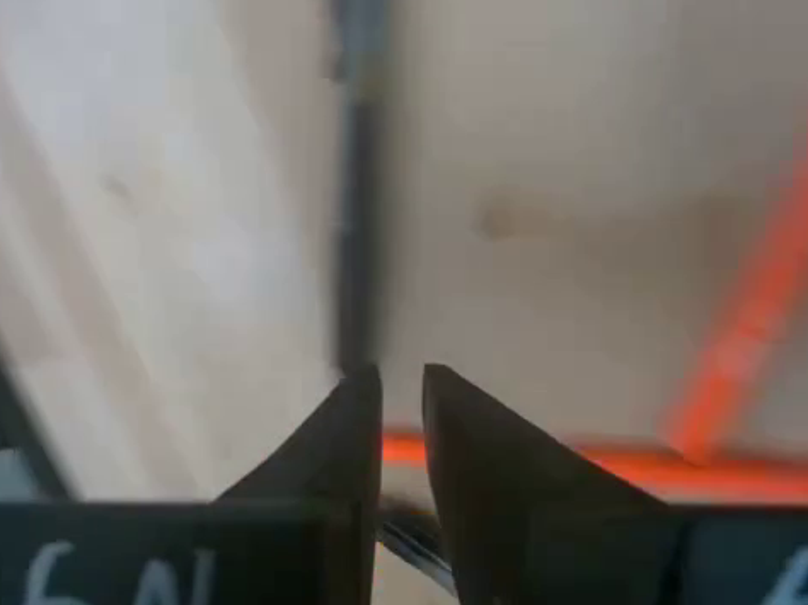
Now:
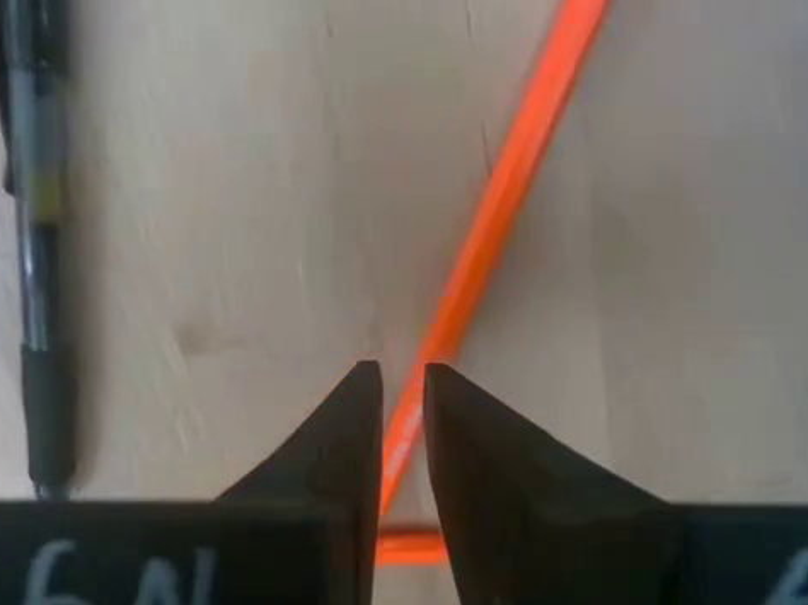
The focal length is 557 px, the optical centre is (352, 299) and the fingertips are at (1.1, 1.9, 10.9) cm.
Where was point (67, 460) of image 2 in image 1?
[359, 344]
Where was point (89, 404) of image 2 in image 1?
[381, 291]
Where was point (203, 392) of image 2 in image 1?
[494, 273]
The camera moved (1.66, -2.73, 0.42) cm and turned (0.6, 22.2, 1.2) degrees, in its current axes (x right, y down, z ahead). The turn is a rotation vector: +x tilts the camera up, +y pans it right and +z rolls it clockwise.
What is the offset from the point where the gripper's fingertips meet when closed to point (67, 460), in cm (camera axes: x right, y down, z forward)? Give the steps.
Match in image 1: (359, 344)
Lens distortion: small
With the camera's turn undone = (359, 344) rotated by (-0.6, -22.2, -1.2) degrees = (134, 356)
Shift in y = 356 - 460 = -104 px
Pixels from centre = 356 - 299 = 57 px
Depth = (focal length * move down - pixels from centre * move ahead) / shift = (557 * (-2.73) - 57 * 0.42) / (-104) = (-1520.61 - 23.94) / (-104) = -1544.55 / (-104) = 14.9 cm
Right of the camera = (x - centre x) * depth / focal length = (67 - 352) * 14.9 / 557 = -7.6 cm
Down from the camera = (y - centre y) * depth / focal length = (460 - 299) * 14.9 / 557 = 4.3 cm
Offset = (right, down, depth) - fingertips = (-7.6, 4.3, 14.9) - (1.1, 1.9, 10.9) = (-8.7, 2.4, 4.0) cm
Would closing now pinch that exact spot? no
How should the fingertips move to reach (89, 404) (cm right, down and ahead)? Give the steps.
Match in image 1: (381, 291)
Lens distortion: small
With the camera's turn undone = (381, 291) rotated by (-0.6, -22.2, -1.2) degrees = (158, 298)
Shift in y = 298 - 404 = -106 px
Pixels from centre = 298 - 299 = -1 px
Depth = (focal length * move down - pixels from centre * move ahead) / shift = (557 * (-2.73) - (-1) * 0.42) / (-106) = (-1520.61 - (-0.42)) / (-106) = -1520.19 / (-106) = 14.3 cm
Right of the camera = (x - centre x) * depth / focal length = (89 - 352) * 14.3 / 557 = -6.8 cm
Down from the camera = (y - centre y) * depth / focal length = (404 - 299) * 14.3 / 557 = 2.7 cm
Offset = (right, down, depth) - fingertips = (-6.8, 2.7, 14.3) - (1.1, 1.9, 10.9) = (-7.9, 0.8, 3.4) cm
Would closing now pinch that exact spot? no
